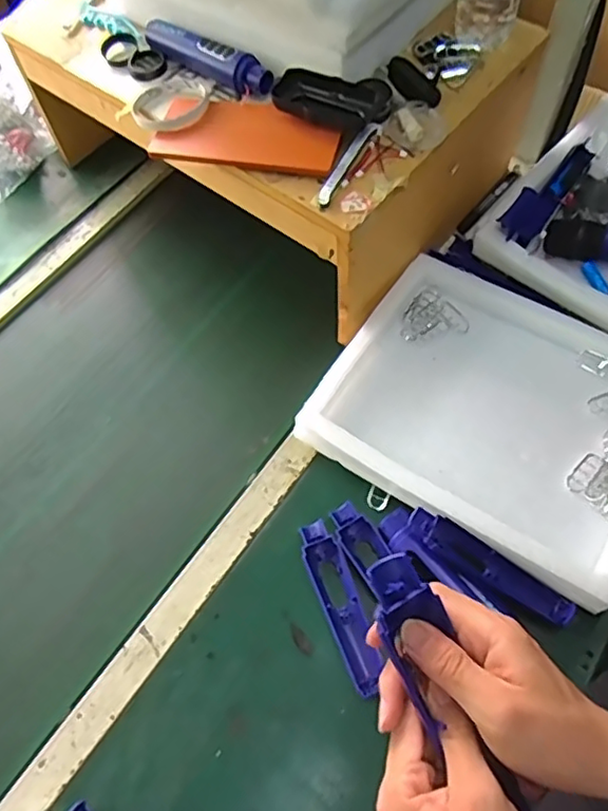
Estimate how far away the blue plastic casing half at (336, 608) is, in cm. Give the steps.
Opposite edges: (308, 526), (376, 694)
Physical size: about 18.1 cm
Apparent size = sqrt((376 - 308)^2 + (694 - 526)^2) = 181 px
Focal length: about 620 px
Distance = focal length * physical size / apparent size = 620 * 18.1 / 181 = 62.0 cm
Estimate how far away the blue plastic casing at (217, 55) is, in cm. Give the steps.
Opposite edges: (148, 24), (271, 90)
Physical size: about 15.5 cm
Apparent size = sqrt((271 - 148)^2 + (90 - 24)^2) = 140 px
Distance = focal length * physical size / apparent size = 620 * 15.5 / 140 = 68.6 cm
